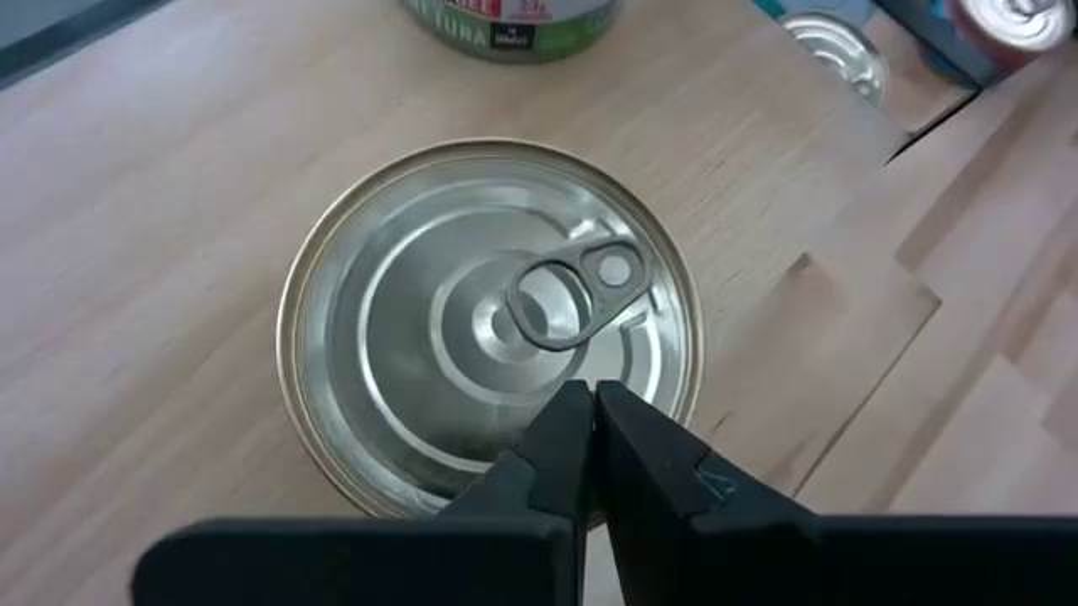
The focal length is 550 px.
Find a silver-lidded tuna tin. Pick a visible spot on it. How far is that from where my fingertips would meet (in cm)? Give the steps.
Where the fingertips would meet: at (594, 403), depth ≈ 11.0 cm
Silver-lidded tuna tin: at (484, 243), depth ≈ 12.3 cm
Ahead = object depth − fingertip depth = 12.3 − 11.0 = 1.3 cm
Right of the fingertips ≈ -2.3 cm
Down from the fingertips ≈ -3.4 cm
Distance = √(ahead² + right² + down²) = √(1.3² + (-2.3)² + (-3.4)²) = 4.3 cm
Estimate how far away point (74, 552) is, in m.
0.126
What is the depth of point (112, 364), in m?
0.139
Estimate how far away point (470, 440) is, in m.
0.116
